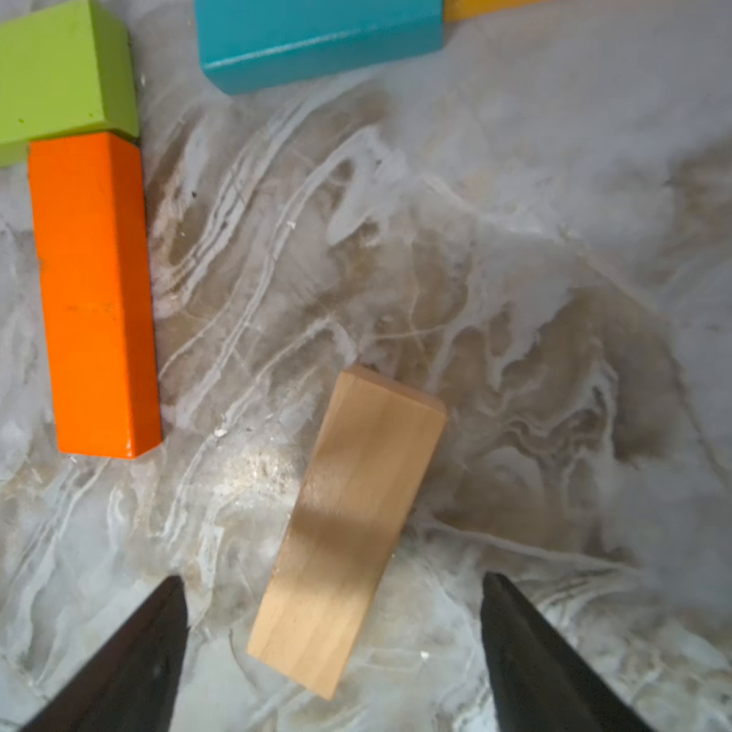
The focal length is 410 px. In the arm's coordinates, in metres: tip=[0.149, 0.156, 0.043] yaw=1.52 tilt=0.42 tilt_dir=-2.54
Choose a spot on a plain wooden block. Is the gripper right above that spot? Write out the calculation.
Plain wooden block: pixel (348, 531)
Where the gripper would land: (355, 556)
Offset right in the picture ~ -0.001 m
Offset up in the picture ~ 0.007 m
Picture right, in the arm's axes = (cos(yaw), sin(yaw)) = (cos(1.52), sin(1.52)) = (0.051, 0.999)
Picture up, in the arm's axes = (-sin(yaw), cos(yaw)) = (-0.999, 0.051)
Move = offset right * picture right + offset up * picture up = -0.001 * (0.051, 0.999) + 0.007 * (-0.999, 0.051) = (-0.007, -0.001) m
Goal = tip + move = (0.149, 0.156) + (-0.007, -0.001) = (0.142, 0.155) m
Distance to move = sqrt((-0.007)**2 + (-0.001)**2) = 0.007 m
Lined up (within 0.02 m)? 0.007 < 0.02, so yes
